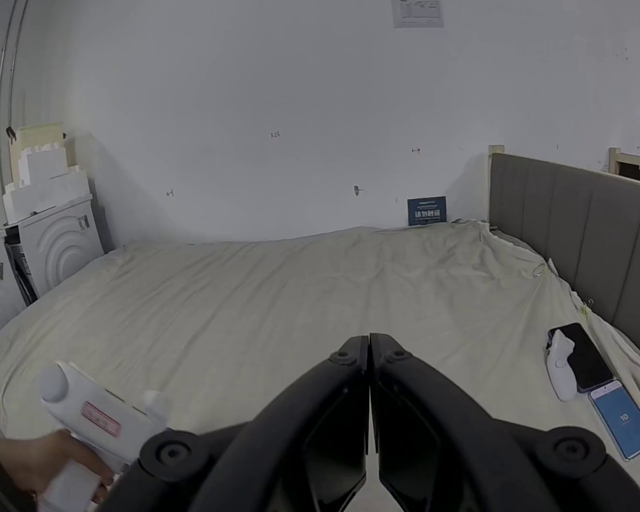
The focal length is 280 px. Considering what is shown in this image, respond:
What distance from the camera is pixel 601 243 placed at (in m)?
0.371

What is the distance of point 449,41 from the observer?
859 millimetres

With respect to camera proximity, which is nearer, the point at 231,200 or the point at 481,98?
the point at 481,98

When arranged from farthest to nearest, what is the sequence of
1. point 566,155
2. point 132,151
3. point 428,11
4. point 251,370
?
point 132,151
point 566,155
point 428,11
point 251,370

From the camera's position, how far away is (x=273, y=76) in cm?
105.5

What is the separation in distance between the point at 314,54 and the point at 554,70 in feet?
3.813

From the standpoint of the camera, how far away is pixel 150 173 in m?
1.344

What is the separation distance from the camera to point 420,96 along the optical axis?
0.989m

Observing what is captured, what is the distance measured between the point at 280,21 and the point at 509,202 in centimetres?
122.9

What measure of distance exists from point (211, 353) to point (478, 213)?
119.8cm

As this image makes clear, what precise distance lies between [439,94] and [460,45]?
0.861 feet

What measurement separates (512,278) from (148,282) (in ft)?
3.969

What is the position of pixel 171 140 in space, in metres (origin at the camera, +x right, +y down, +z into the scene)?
(-0.788, -0.550, 1.252)

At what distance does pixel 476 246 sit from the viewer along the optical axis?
829 mm

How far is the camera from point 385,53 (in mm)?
939

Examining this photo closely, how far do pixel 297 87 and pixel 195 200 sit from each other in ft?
2.466

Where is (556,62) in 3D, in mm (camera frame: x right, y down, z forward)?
(1091, -901, 761)

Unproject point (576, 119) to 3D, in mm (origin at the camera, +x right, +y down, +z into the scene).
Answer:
(1246, -644, 851)

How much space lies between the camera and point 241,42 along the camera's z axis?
100.9 cm

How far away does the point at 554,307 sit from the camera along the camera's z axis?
0.465 meters

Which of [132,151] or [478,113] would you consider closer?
[478,113]

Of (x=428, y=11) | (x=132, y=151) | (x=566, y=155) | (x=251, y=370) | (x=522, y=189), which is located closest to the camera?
(x=251, y=370)

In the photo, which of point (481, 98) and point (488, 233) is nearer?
point (488, 233)
